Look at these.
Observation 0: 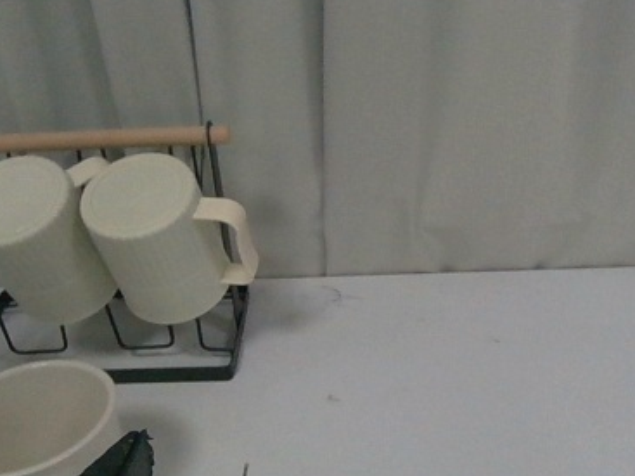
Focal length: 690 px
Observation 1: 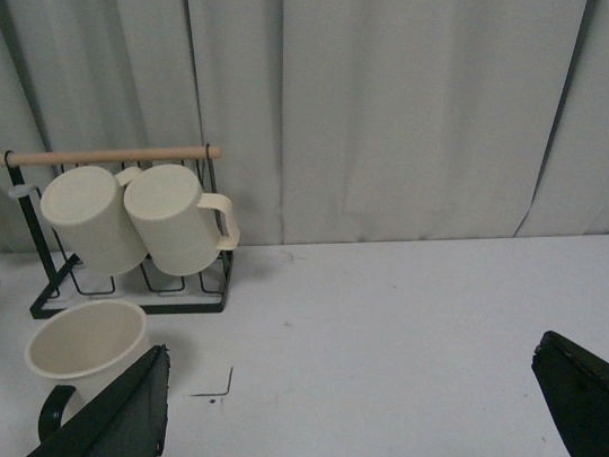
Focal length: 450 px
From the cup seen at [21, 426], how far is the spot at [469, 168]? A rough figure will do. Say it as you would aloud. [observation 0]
Thirty-nine centimetres
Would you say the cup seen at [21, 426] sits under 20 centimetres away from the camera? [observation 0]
No
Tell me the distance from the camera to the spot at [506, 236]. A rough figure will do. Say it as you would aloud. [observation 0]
Sixty-three centimetres
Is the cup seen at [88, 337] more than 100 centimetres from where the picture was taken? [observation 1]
No
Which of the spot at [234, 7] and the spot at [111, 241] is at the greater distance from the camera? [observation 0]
The spot at [234, 7]
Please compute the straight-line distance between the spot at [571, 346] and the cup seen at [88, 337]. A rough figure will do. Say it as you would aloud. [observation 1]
Forty centimetres
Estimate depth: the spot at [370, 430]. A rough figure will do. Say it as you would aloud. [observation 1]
Thirty-eight centimetres
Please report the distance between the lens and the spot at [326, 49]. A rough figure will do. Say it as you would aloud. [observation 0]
Fifty-two centimetres
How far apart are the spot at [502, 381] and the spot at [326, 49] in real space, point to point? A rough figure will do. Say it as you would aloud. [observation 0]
Twenty-eight centimetres
